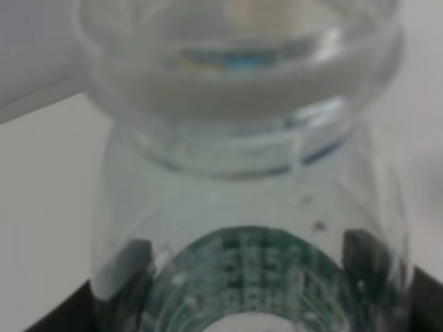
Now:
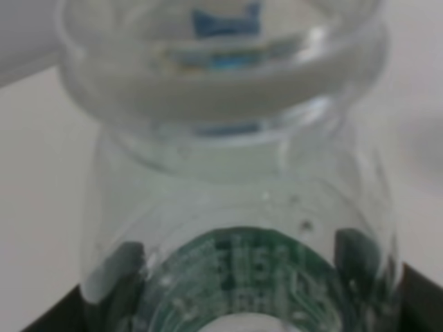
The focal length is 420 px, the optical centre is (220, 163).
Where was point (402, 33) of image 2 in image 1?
[414, 68]
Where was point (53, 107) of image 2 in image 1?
[94, 139]
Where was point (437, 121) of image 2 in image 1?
[439, 165]
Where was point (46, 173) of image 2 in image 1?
[91, 206]
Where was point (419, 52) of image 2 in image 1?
[428, 90]
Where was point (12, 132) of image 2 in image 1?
[59, 163]
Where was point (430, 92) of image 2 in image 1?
[435, 134]
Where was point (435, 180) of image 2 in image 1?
[431, 226]
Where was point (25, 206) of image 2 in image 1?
[75, 237]
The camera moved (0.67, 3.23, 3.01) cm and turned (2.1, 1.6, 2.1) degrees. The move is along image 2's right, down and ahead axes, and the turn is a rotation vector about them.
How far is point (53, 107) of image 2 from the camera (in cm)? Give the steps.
Match in image 1: (94, 139)
Lens distortion: small
Corrected for the turn = (94, 139) rotated by (-2.1, -1.6, -2.1) degrees = (81, 159)
Disparity in y = 159 - 107 = 52 px
Pixels from centre = 159 - 163 = -4 px
Depth = (focal length × move down - pixels from centre × move ahead) / disparity = (420 × 3.23 - (-4) × 3.01) / 52 = (1356.6 - (-12.04)) / 52 = 1368.64 / 52 = 26.3 cm
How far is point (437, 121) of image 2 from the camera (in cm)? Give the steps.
Match in image 1: (439, 165)
Lens distortion: small
Corrected for the turn = (439, 165) rotated by (-2.1, -1.6, -2.1) degrees = (425, 173)
Disparity in y = 173 - 121 = 52 px
Pixels from centre = 173 - 163 = 10 px
Depth = (focal length × move down - pixels from centre × move ahead) / disparity = (420 × 3.23 - 10 × 3.01) / 52 = (1356.6 - 30.1) / 52 = 1326.5 / 52 = 25.5 cm
